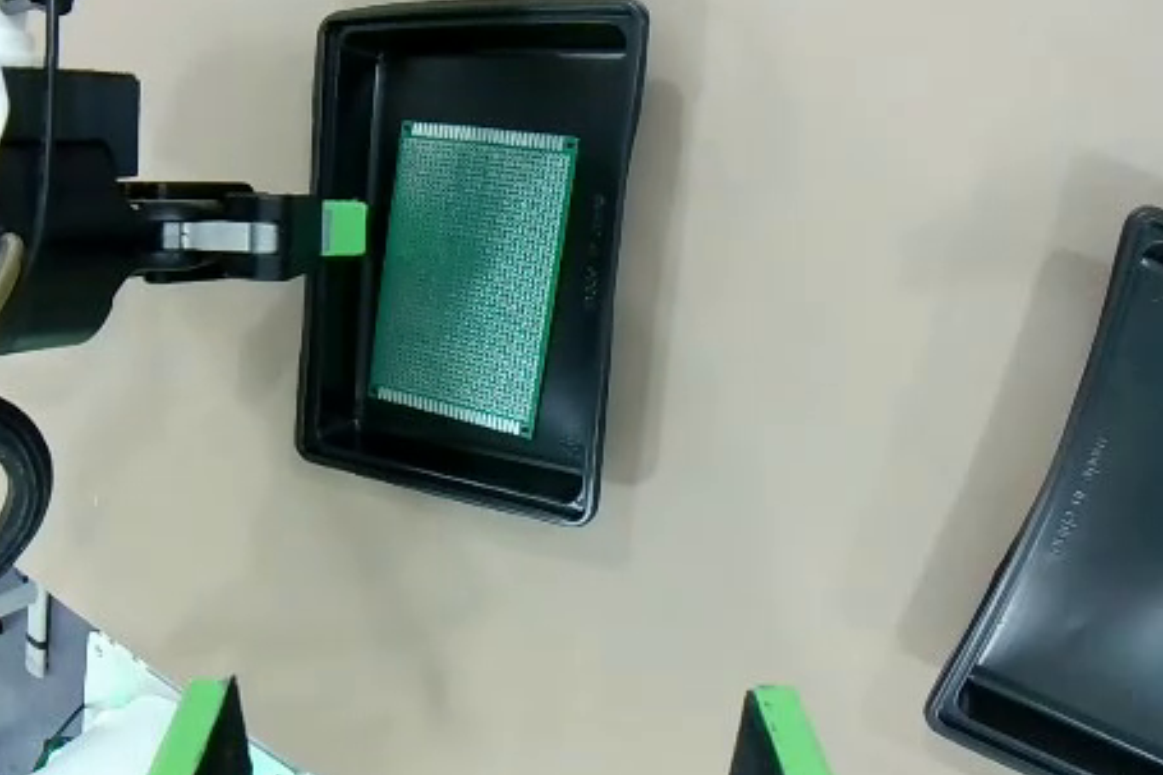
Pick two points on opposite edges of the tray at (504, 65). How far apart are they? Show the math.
Physical span ≈ 19.2 cm
Edge pixels: (434, 491), (487, 0)
Span in the image = √((487 − 434)² + (491 − 0)²) = 494 px
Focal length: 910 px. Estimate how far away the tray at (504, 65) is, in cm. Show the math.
Distance = focal length × physical span ÷ span in the image = 910 × 19.2 ÷ 494 = 35.4 cm
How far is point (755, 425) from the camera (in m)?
0.327
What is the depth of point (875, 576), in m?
0.315
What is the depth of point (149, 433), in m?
0.470
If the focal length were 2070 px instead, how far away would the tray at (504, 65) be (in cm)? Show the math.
Distance = focal length × physical span ÷ span in the image = 2070 × 19.2 ÷ 494 = 80.5 cm
